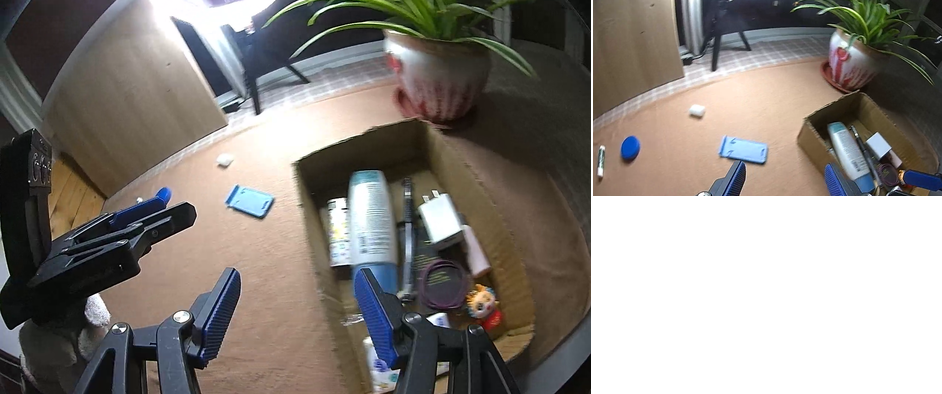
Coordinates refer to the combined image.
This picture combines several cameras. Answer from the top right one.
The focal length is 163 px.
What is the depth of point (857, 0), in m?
0.233
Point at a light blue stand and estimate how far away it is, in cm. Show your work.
Position in the image: (743, 149)
Endpoints: (719, 146), (767, 154)
Span in the image = sqrt((767 - 719)**2 + (154 - 146)**2) = 49 px
Real span ~ 8.2 cm
Depth = focal length * real span / span in the image = 163 * 8.2 / 49 = 27.3 cm
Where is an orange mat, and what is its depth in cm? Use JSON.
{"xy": [758, 99], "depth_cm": 34.0}
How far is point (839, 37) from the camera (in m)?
0.326
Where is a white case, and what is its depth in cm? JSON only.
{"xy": [697, 110], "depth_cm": 28.4}
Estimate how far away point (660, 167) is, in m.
0.211
